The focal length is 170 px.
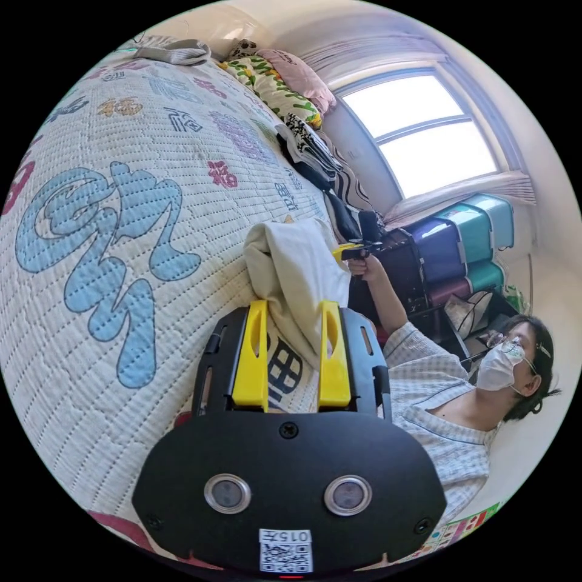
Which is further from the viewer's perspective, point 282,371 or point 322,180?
point 322,180

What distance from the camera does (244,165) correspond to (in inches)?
8.54

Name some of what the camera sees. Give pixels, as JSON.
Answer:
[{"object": "window", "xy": [424, 130]}, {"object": "quilted bedspread", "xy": [121, 200]}]

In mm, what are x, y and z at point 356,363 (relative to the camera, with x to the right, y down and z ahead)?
(30, 32, 75)

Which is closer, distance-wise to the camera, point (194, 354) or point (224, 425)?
point (224, 425)

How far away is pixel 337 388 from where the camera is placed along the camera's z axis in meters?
0.065

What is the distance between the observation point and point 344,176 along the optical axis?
3.458ft

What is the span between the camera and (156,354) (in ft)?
0.262

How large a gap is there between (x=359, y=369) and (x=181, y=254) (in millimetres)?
143

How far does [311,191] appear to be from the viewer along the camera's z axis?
0.478 meters

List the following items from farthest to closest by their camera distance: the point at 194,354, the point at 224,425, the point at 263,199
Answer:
the point at 263,199
the point at 194,354
the point at 224,425

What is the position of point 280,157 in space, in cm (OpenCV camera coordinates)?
(-3.6, -37.1, 36.4)

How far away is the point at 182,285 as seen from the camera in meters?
0.110

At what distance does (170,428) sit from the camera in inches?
2.63

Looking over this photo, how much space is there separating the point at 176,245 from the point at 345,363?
0.142m

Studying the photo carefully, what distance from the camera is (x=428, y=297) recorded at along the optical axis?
0.997 metres

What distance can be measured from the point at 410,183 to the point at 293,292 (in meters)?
1.884

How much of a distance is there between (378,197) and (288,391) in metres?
1.678
